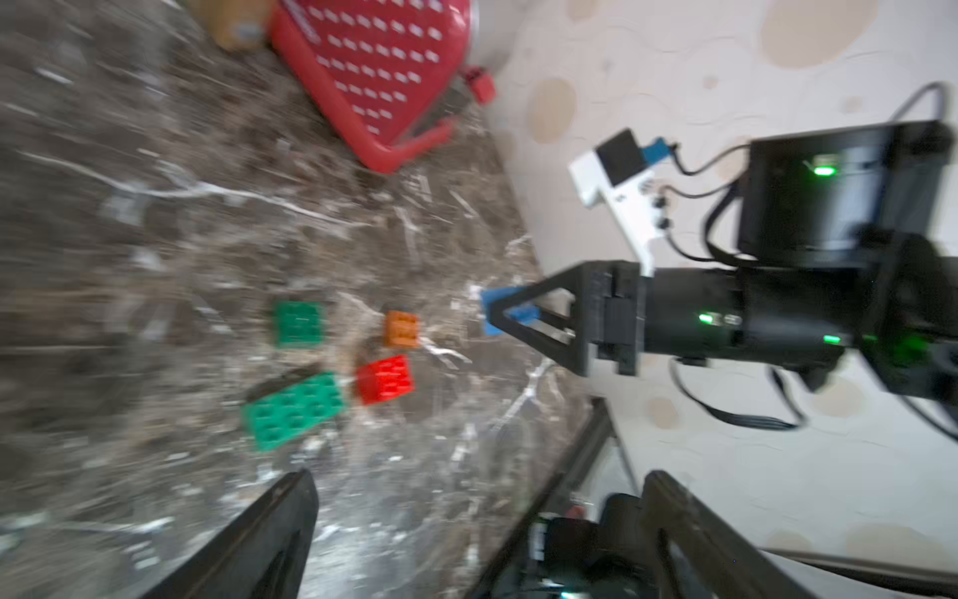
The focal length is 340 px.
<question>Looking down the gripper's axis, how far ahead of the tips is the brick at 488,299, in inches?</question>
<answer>6.1 in</answer>
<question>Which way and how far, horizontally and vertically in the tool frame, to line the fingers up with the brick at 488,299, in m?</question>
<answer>0.011 m right, then 0.022 m down</answer>
